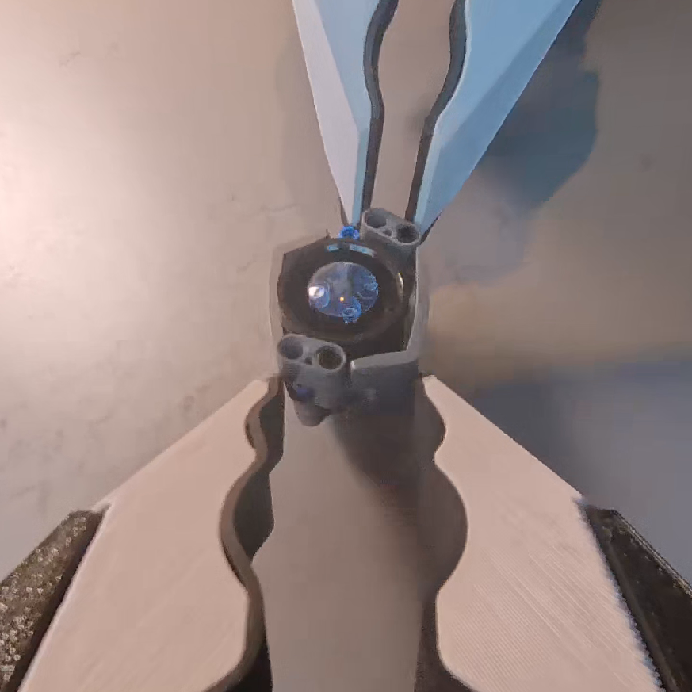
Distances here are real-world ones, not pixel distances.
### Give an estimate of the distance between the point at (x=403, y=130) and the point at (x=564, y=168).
The distance is about 52 millimeters.

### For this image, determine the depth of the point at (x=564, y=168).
It's 198 millimeters away.

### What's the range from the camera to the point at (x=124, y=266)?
Roughly 211 millimeters.

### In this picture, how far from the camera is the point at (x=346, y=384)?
141 millimeters from the camera.

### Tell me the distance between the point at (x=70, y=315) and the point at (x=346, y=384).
Just about 109 millimeters.

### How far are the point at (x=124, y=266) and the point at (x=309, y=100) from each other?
Around 82 millimeters.

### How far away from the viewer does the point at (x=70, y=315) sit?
I'd say 206 millimeters.

